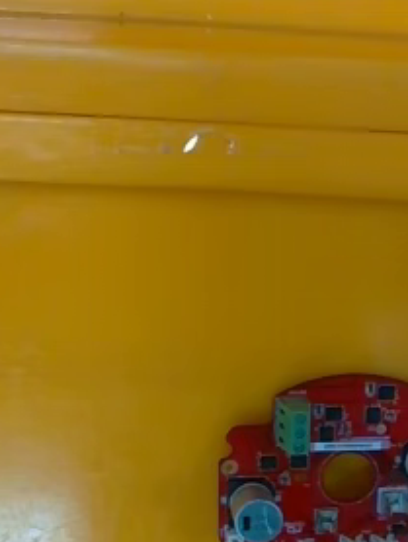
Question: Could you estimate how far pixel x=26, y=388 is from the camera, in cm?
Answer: 26 cm

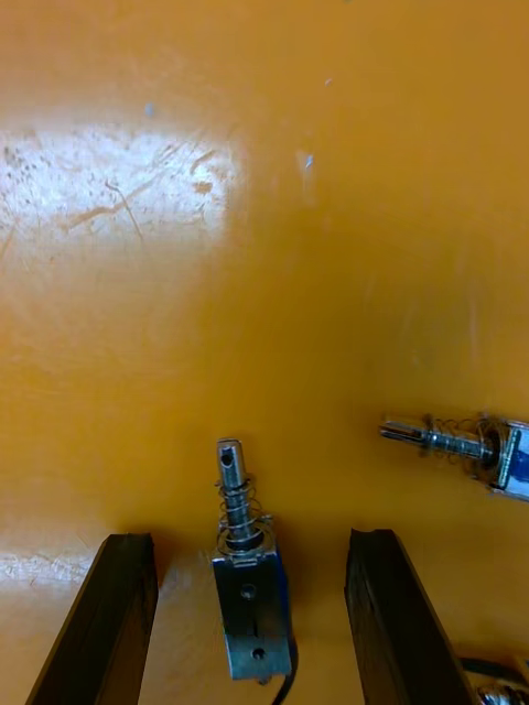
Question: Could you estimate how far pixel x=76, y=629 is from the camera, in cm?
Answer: 7 cm

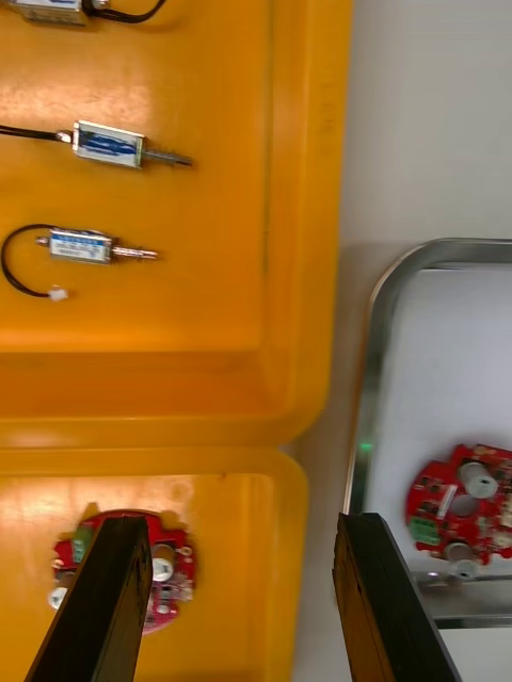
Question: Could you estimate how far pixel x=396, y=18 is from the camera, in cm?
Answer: 20 cm

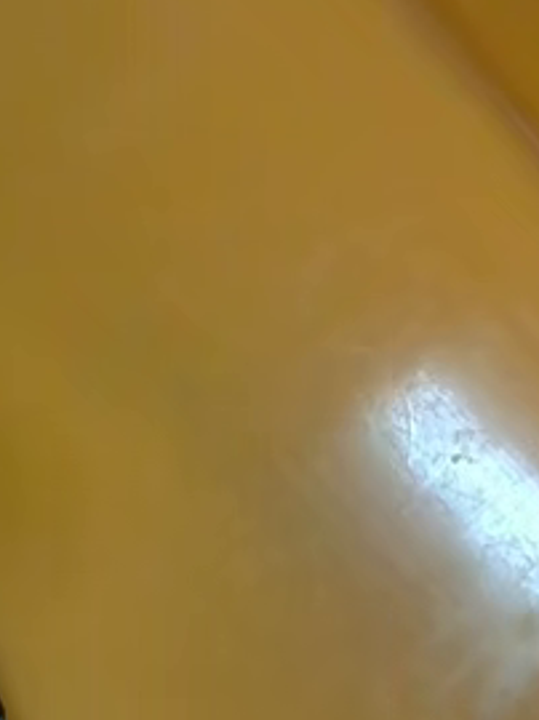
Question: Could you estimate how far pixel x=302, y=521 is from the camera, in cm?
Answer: 17 cm

